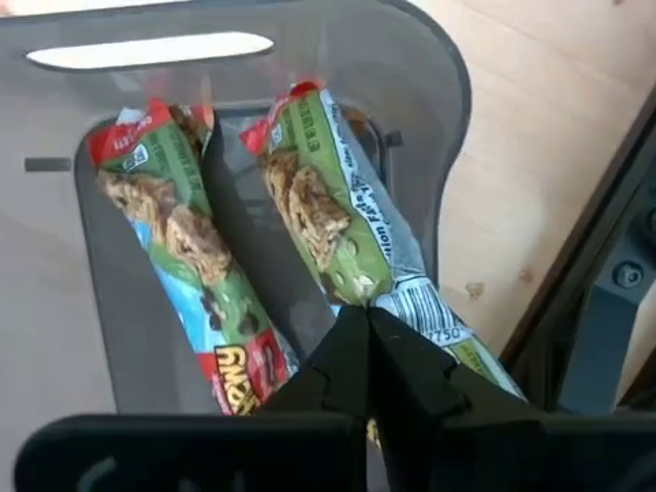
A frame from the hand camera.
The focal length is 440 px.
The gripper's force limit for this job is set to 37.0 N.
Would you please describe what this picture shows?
A black gripper reaches over a grey, translucent plastic container holding two colourful wrapped snack bars, with a light wooden surface beside it.
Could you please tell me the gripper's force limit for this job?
37.0 N
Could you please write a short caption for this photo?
Two wrapped snack bars rest in a grey plastic tray beneath a black gripper.
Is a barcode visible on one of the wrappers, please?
Yes, a barcode is visible on one of the wrappers.
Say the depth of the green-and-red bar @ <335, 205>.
I'd estimate 11cm.
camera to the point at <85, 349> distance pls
About 19cm from the camera.
